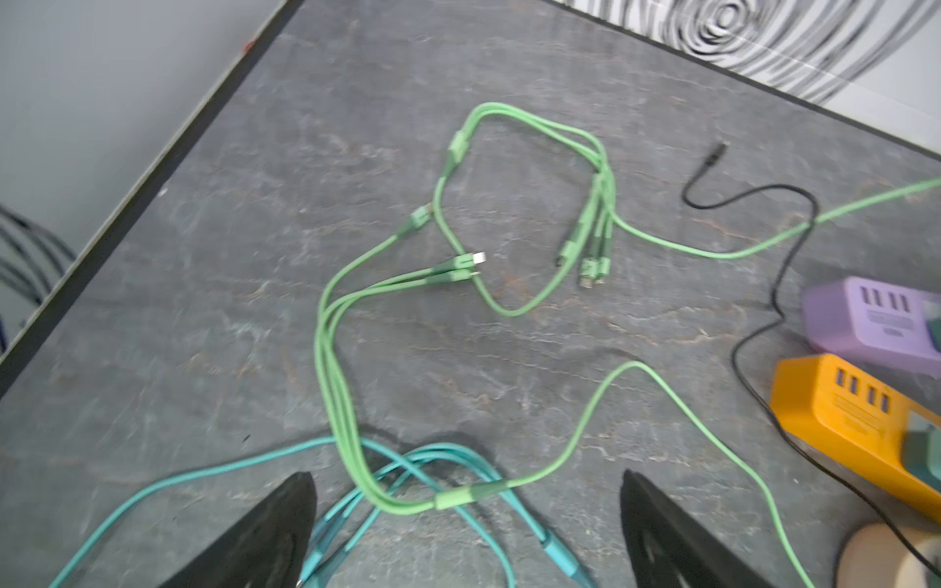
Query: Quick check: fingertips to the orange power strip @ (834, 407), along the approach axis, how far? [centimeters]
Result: Close to 9.5 cm.
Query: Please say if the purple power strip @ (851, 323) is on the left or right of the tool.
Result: Going by the photo, right.
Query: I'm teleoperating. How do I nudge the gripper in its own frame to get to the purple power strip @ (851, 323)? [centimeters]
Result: Move the gripper 27.3 cm to the right, 3.0 cm down and 13.5 cm forward.
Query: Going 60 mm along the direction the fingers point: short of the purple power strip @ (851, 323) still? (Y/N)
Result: Y
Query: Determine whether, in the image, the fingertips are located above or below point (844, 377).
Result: In the image, the fingertips are below point (844, 377).
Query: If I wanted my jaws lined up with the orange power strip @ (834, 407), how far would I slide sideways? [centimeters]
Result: Roughly 23.9 cm to the right.
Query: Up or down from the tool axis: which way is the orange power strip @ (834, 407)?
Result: In gripper coordinates, the vertical direction toward the orange power strip @ (834, 407) is down.
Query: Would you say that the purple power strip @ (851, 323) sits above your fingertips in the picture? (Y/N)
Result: Y.
